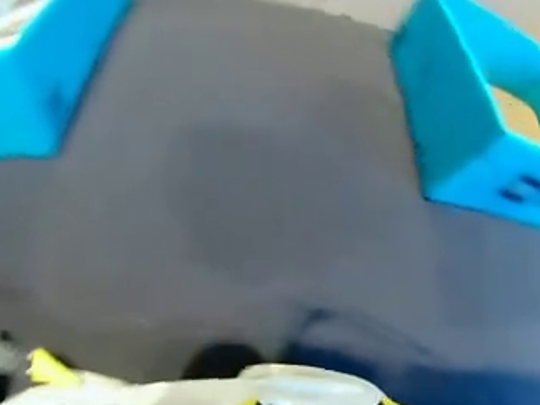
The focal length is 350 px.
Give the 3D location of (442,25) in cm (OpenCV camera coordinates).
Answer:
(19.9, -23.2, 36.1)

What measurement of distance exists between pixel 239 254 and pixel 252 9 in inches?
15.14

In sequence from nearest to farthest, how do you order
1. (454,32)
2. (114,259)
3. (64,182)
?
(114,259), (64,182), (454,32)

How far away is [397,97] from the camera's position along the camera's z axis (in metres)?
0.455

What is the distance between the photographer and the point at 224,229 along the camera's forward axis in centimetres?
31.5

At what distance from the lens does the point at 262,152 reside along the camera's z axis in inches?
14.21

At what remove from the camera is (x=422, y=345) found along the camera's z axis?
30.1cm

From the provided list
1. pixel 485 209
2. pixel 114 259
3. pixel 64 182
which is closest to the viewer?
pixel 114 259

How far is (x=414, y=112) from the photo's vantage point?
424 mm

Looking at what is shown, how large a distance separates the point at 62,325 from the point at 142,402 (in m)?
0.114

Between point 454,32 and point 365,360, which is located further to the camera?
point 454,32

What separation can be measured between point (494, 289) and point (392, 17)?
468 millimetres

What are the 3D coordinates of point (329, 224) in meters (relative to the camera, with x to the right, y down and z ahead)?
(0.058, 0.021, 0.340)

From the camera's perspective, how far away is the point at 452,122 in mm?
339

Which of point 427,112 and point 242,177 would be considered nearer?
point 242,177

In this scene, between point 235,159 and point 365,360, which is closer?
point 365,360

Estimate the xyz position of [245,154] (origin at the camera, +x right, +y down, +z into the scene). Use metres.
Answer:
(-0.025, -0.049, 0.356)

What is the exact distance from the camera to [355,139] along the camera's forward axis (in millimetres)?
399

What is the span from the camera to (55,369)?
193mm

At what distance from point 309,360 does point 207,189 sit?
0.181 meters

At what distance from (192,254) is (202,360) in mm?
91

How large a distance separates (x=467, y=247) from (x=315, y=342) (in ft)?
0.738

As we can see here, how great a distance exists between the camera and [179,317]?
0.889 feet
